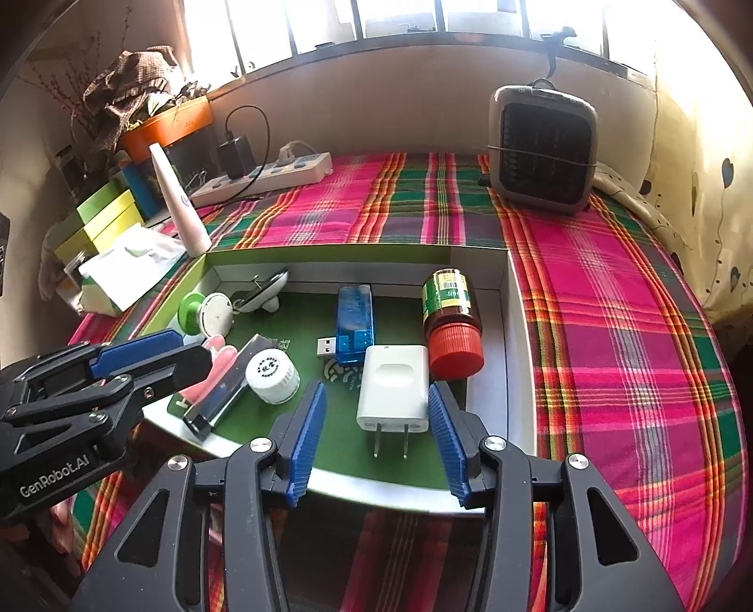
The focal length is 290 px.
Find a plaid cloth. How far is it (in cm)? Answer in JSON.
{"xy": [610, 358], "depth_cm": 13.9}
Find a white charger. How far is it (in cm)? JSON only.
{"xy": [393, 400], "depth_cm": 12.6}
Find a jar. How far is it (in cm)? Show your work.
Location: (451, 313)
Edge pixels: (423, 327), (480, 319)
Apparent size = √((480 − 423)² + (327 − 319)²) = 58 px
True size ≈ 2.9 cm
Depth = focal length × true size / apparent size = 290 × 2.9 / 58 = 14.5 cm
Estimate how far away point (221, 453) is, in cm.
13.4
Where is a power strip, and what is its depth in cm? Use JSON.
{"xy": [309, 168], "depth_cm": 36.3}
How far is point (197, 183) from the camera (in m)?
0.534
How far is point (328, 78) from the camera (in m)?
0.389
